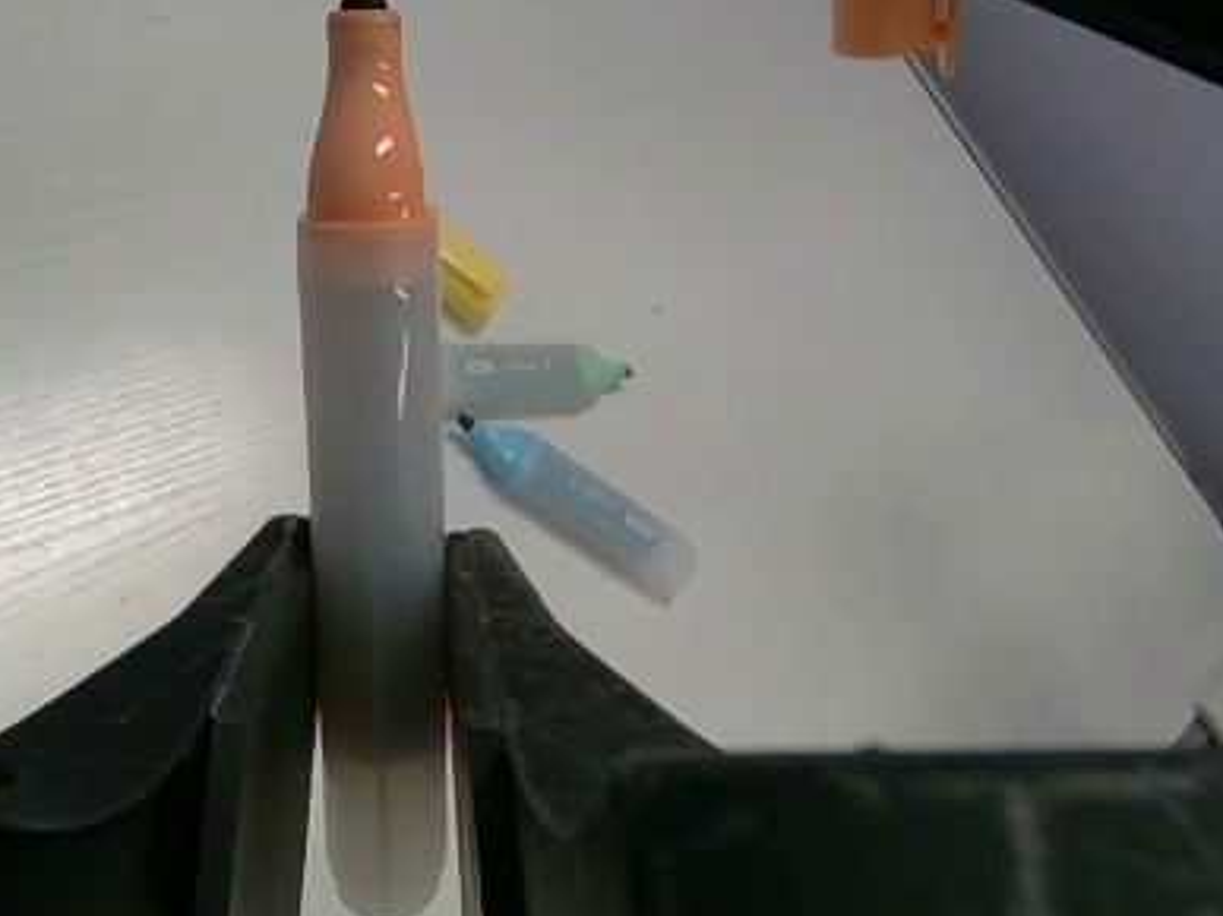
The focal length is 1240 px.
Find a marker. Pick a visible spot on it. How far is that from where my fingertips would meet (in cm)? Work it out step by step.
Where the fingertips would meet: pixel (383, 547), depth ~ 14.9 cm
Marker: pixel (371, 222), depth ~ 11.7 cm
Forward = object depth - fingertip depth = 11.7 - 14.9 = -3.2 cm
Right of the fingertips ~ 0.0 cm
Down from the fingertips ~ -3.4 cm
Total distance = sqrt(forward**2 + right**2 + down**2) = sqrt((-3.2)**2 + 0.0**2 + (-3.4)**2) = 4.7 cm
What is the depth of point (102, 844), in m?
0.043
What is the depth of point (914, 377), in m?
0.587
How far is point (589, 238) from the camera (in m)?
0.517
